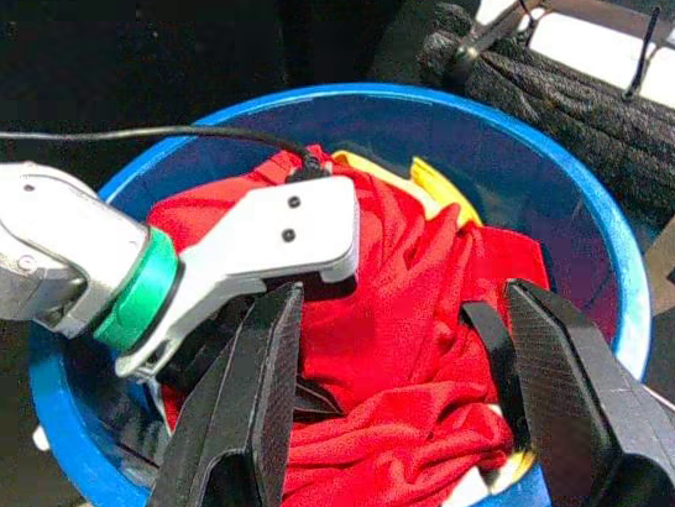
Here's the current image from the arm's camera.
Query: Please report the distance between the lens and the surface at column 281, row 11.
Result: approx. 44.4 cm
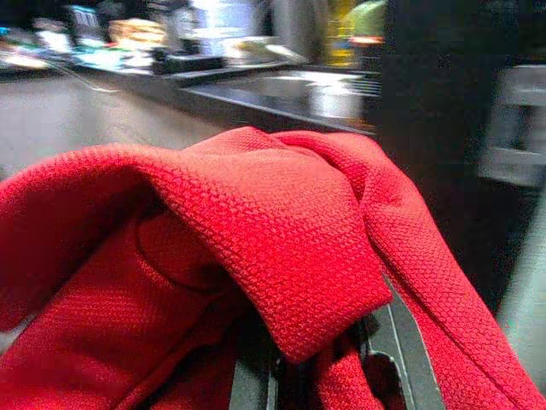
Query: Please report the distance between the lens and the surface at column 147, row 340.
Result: approx. 7.5 cm
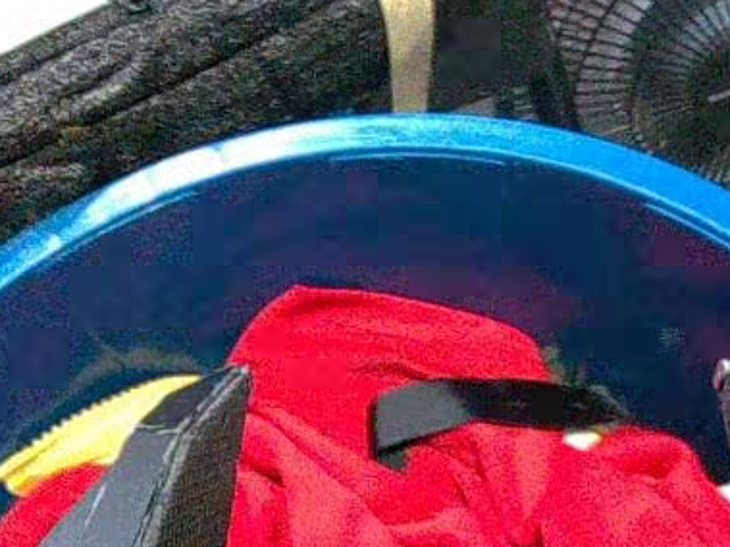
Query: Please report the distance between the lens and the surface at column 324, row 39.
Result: approx. 24.2 cm
